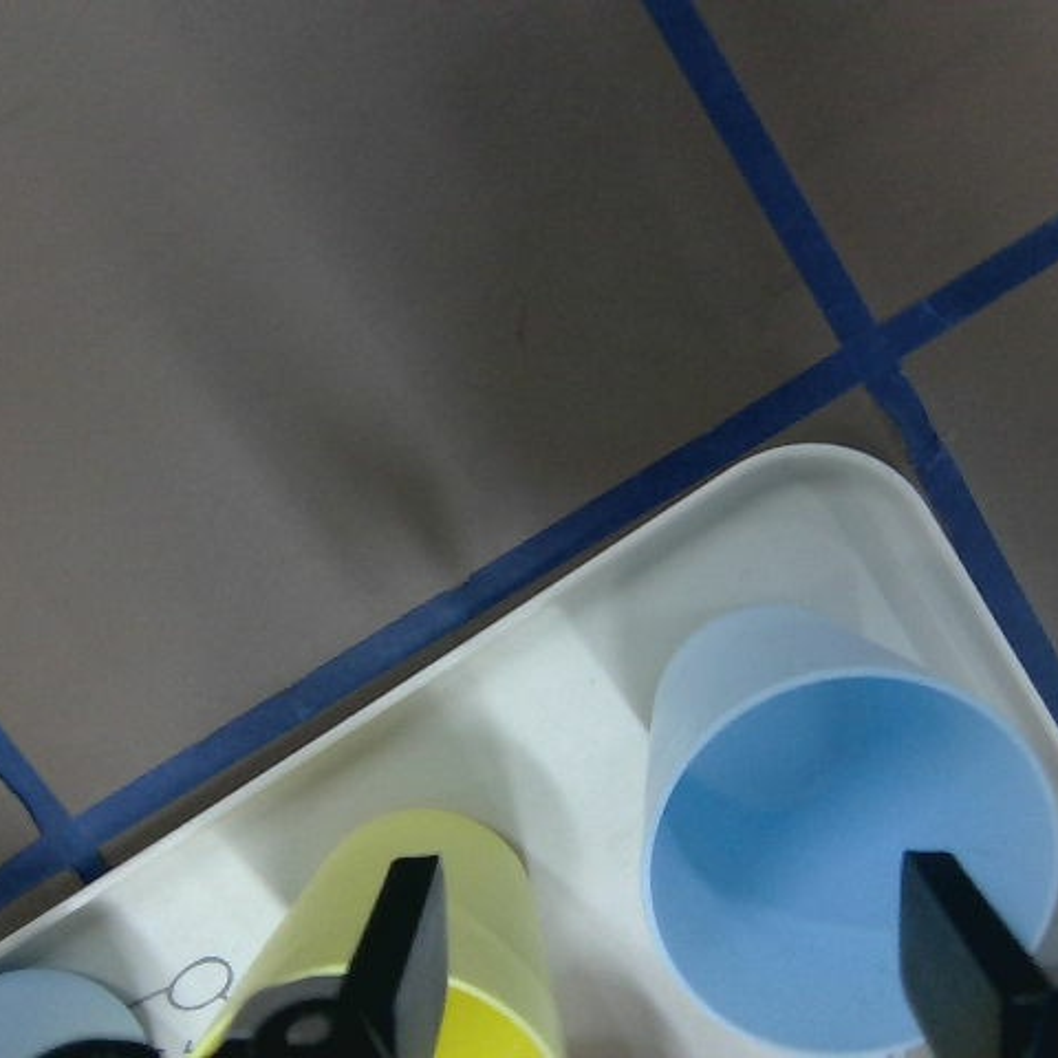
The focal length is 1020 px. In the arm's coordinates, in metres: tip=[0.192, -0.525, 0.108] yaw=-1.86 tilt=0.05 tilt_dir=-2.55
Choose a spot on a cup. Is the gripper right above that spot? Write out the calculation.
Cup: pixel (812, 759)
Spot straight below the gripper: (655, 835)
Gap right in the picture ≈ 0.048 m
Gap up in the picture ≈ -0.016 m (as if seen from straight overhead; perspective puts the point's pixel above the landing spot)
Picture right, in the arm's axes = (cos(yaw), sin(yaw)) = (cos(-1.86), sin(-1.86)) = (-0.285, -0.958)
Picture up, in the arm's axes = (-sin(yaw), cos(yaw)) = (0.958, -0.285)
Move = gap right × picture right + gap up × picture up = 0.048 × (-0.285, -0.958) + (-0.016) × (0.958, -0.285) = (-0.029, -0.041) m
Goal = tip + move = (0.192, -0.525) + (-0.029, -0.041) = (0.163, -0.566) m
Length of the move = √((-0.029)² + (-0.041)²) = 0.050 m
Lined up (within 0.02 m)? 0.050 ≥ 0.02, so no
